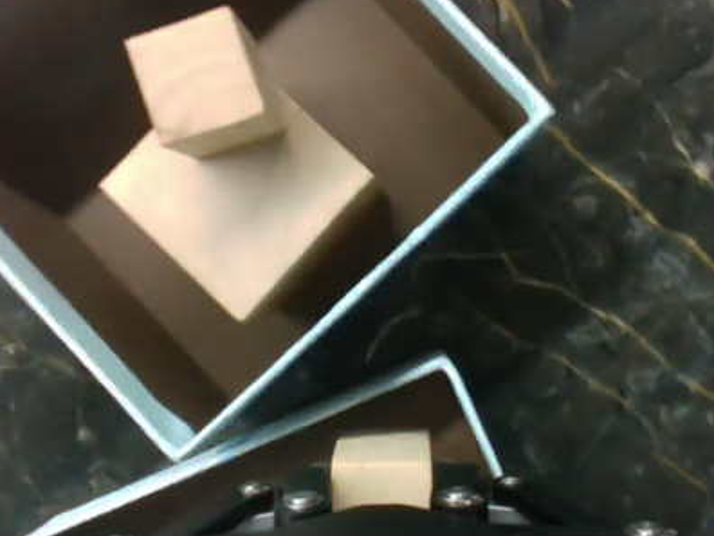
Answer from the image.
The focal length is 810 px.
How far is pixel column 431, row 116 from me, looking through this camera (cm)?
29.8 cm
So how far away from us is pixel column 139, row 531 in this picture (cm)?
30.3 cm
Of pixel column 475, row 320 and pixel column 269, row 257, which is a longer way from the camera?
pixel column 475, row 320
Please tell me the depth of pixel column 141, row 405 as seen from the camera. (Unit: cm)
24.3 cm
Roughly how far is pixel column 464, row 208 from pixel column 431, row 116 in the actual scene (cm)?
3.6 cm
